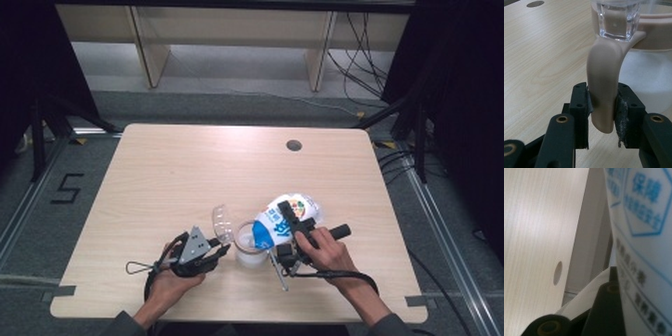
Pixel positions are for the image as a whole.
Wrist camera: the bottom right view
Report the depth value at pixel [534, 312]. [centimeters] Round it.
39 centimeters from the camera.
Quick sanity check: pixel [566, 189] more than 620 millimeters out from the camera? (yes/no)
no
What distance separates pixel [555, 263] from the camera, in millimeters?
That's 438 millimeters.
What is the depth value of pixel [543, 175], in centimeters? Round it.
Roughly 27 centimeters.
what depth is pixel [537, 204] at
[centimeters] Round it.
27 centimeters or so.
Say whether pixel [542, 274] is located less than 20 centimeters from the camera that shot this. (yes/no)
no
